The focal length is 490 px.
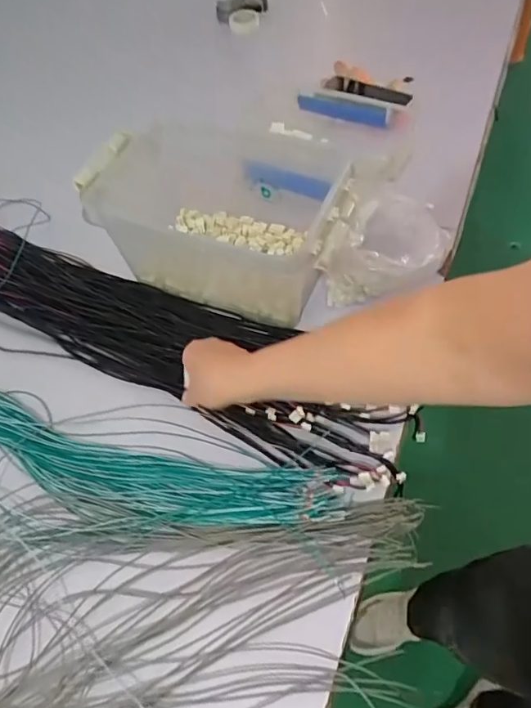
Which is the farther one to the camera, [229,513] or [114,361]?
[114,361]

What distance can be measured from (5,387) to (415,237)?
544 millimetres

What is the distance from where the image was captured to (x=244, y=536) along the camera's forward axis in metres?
0.467

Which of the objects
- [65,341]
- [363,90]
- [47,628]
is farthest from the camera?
[363,90]

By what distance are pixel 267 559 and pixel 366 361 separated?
22.1cm

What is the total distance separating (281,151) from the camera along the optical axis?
0.587m

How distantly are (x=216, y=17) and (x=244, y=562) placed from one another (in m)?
0.962

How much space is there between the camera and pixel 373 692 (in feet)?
1.319

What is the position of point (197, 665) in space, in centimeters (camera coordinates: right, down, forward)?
(-5.7, 26.1, 41.9)

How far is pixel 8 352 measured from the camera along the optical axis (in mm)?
603

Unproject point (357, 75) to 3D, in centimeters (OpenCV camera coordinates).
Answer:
(16.0, -48.3, 84.1)

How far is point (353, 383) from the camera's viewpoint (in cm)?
36.9

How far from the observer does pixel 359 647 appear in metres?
1.021

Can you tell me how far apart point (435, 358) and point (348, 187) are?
28.3 cm

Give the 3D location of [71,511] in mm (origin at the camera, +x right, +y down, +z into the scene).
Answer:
(-192, 156, 495)

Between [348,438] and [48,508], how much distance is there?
1.024 ft

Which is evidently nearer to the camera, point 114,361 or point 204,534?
point 204,534

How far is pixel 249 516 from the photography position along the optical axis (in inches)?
18.76

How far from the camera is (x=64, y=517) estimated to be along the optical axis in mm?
493

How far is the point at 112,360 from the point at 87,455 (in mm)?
113

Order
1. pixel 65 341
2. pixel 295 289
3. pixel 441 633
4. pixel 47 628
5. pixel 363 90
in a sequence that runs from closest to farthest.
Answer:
1. pixel 47 628
2. pixel 295 289
3. pixel 65 341
4. pixel 441 633
5. pixel 363 90

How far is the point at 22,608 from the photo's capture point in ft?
1.476

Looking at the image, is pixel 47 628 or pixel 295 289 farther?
pixel 295 289
